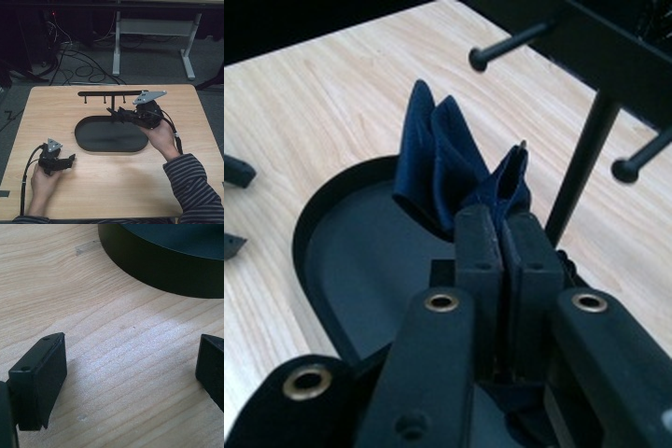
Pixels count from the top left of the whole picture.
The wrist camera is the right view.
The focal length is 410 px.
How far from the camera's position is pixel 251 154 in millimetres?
371

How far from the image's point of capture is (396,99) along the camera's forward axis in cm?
42.4

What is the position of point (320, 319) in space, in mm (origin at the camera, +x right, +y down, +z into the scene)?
(-82, 62, 264)

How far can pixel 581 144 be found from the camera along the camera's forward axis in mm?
185

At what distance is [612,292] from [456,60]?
31.6cm

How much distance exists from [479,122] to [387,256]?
0.586ft

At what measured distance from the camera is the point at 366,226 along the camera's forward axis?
12.73 inches

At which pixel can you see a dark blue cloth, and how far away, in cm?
(460, 172), 14.2 cm

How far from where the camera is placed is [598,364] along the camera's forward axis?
0.06 m

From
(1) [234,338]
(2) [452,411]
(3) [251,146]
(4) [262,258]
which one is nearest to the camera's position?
(2) [452,411]

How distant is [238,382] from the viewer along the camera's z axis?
0.830 feet

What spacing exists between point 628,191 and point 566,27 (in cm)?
23.7

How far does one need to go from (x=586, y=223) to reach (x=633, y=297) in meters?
0.07

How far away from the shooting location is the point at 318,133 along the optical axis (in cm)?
39.0

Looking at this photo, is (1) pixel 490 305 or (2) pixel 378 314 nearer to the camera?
(1) pixel 490 305

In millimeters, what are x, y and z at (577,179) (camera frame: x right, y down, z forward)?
(65, -22, 203)

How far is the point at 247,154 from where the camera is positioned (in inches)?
14.60

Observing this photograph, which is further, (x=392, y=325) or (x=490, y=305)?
(x=392, y=325)
